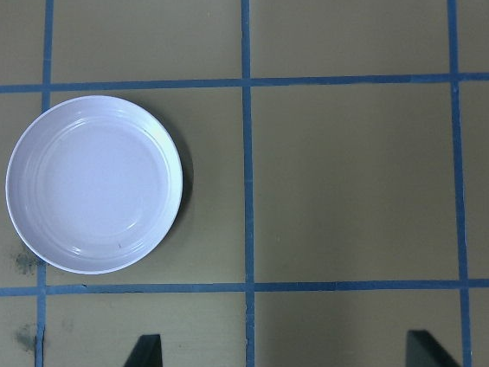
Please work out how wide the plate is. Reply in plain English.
20 cm, roughly.
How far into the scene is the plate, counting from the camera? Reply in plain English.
The camera is 46 cm from the plate.
